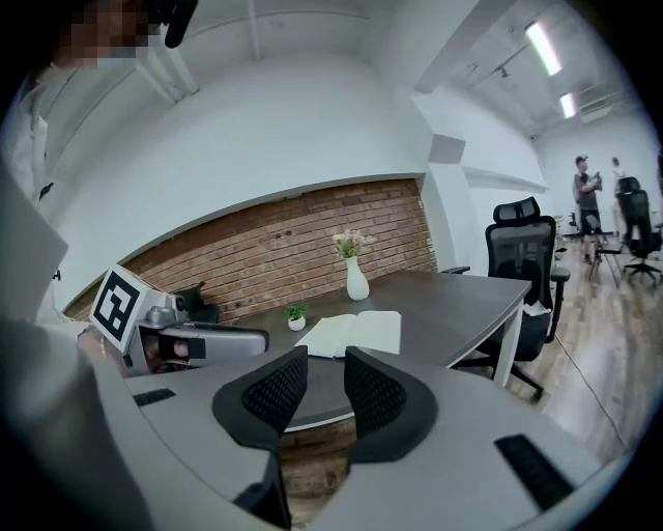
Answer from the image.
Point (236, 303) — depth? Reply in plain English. The depth is 36 inches.
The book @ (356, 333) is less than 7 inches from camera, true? No
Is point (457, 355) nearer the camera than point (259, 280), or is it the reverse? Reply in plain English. Point (457, 355) sits closer.
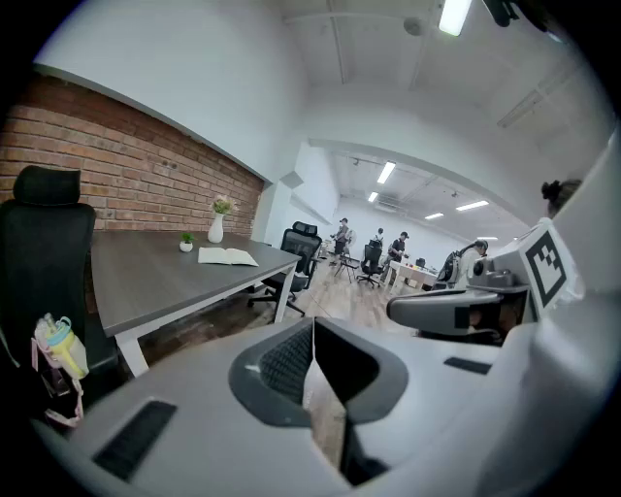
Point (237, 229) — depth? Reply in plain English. The depth is 58 inches.
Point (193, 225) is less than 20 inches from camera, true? No
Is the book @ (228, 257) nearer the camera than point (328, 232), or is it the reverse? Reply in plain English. The book @ (228, 257) sits closer.
